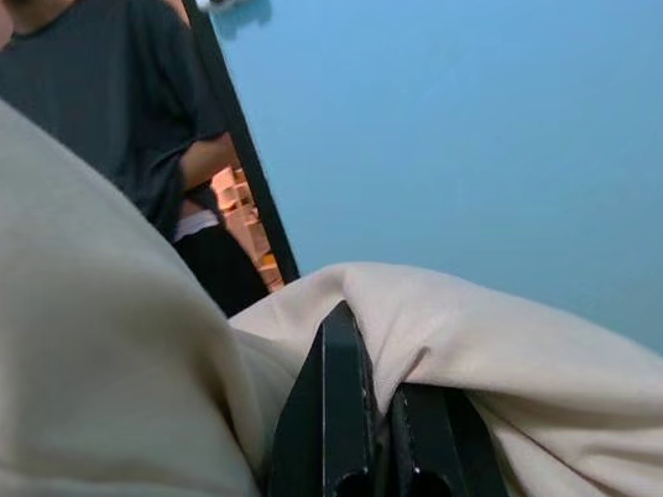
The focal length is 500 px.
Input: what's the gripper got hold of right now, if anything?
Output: It's holding a fold of cream-colored fabric between its black jaws.
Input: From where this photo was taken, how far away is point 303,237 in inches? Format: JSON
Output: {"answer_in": 18.7}
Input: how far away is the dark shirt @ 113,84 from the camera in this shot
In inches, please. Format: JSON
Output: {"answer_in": 34.1}
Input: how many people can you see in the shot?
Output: one, partly visible
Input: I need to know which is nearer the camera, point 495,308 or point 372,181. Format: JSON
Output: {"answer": "point 495,308"}
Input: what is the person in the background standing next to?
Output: a light blue wall or panel
